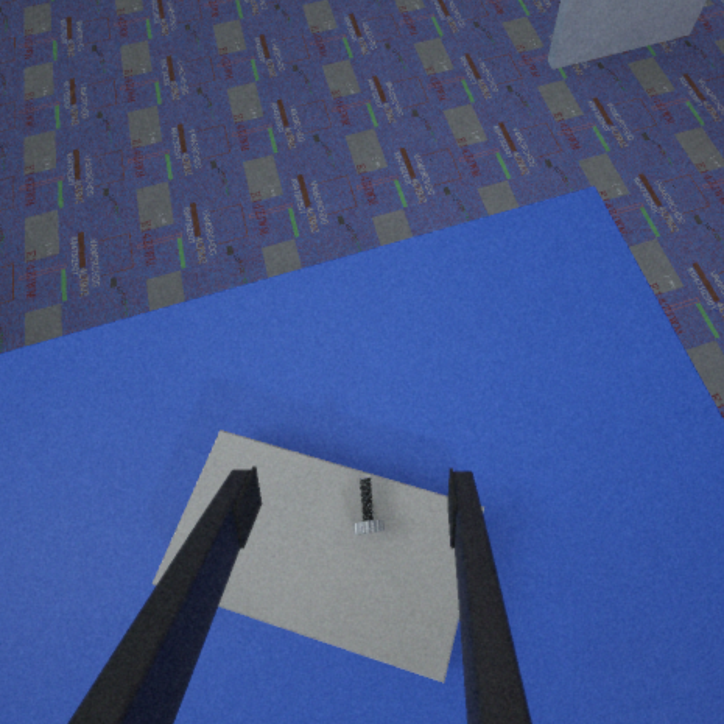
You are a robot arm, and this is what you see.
- in-plane offset from the gripper axis to the box @ column 332, row 565 (inches): 1 to the left, 3 down
- the surface at column 612, row 503 offset from gripper (L/R) (inches): 5 to the right
- L/R offset from the gripper to the surface at column 5, row 699 (inches): 7 to the left
